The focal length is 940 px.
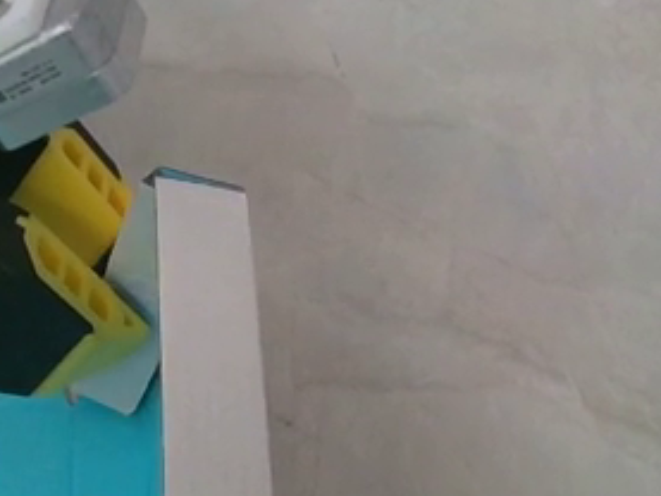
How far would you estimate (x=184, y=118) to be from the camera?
0.45 meters

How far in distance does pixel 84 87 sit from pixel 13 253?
5.3 cm

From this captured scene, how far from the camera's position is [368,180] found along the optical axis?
432 mm

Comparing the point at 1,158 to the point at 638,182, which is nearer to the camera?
the point at 1,158

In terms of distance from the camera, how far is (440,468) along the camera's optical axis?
1.153 ft

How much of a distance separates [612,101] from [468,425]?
0.20 meters

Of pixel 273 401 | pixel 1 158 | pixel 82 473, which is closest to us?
pixel 1 158

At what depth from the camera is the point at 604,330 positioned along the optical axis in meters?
0.40

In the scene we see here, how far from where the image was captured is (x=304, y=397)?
364mm

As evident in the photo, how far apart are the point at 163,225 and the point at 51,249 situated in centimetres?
4.4

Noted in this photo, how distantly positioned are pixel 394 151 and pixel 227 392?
0.805 feet

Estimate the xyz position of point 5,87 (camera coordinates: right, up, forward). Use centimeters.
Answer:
(-7.9, 3.9, 22.6)

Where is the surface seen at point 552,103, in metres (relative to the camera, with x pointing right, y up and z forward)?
(0.106, 0.069, 0.471)

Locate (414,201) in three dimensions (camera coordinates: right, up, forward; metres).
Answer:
(0.037, 0.020, 0.427)

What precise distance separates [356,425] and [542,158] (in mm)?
166

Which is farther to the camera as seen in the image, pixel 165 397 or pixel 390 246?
pixel 390 246

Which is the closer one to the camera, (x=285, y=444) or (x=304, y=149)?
(x=285, y=444)

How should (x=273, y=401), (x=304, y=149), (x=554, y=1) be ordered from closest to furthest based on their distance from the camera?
(x=273, y=401)
(x=304, y=149)
(x=554, y=1)

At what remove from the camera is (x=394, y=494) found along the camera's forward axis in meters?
0.34

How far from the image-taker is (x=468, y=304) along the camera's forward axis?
0.40m

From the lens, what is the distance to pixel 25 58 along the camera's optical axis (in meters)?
0.22

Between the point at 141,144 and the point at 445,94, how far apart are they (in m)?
0.15

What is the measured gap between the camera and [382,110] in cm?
45.8
